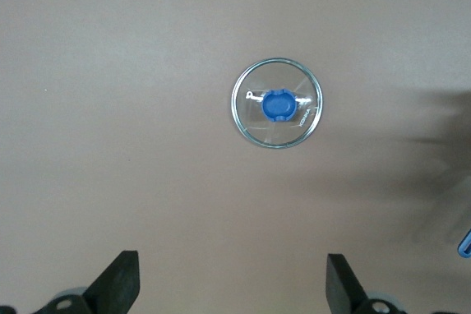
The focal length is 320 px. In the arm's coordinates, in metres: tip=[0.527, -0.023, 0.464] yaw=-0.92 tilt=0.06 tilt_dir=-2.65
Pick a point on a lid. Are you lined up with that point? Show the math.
Lid: at (277, 94)
Going straight down, the gripper lands at: (250, 147)
Gap right in the image: about 0.050 m
Gap up in the image: about 0.100 m
Image right, in the arm's axes = (cos(yaw), sin(yaw)) = (cos(-0.92), sin(-0.92)) = (0.606, -0.796)
Image up, in the arm's axes = (-sin(yaw), cos(yaw)) = (0.796, 0.606)
Move = gap right * image right + gap up * image up = 0.050 * (0.606, -0.796) + 0.100 * (0.796, 0.606) = (0.110, 0.021) m
New position = tip + move = (0.527, -0.023) + (0.110, 0.021) = (0.637, -0.002) m
Distance to move = sqrt(0.110^2 + 0.021^2) = 0.112 m
Lined up (within 0.02 m)? 0.112 >= 0.02, so no
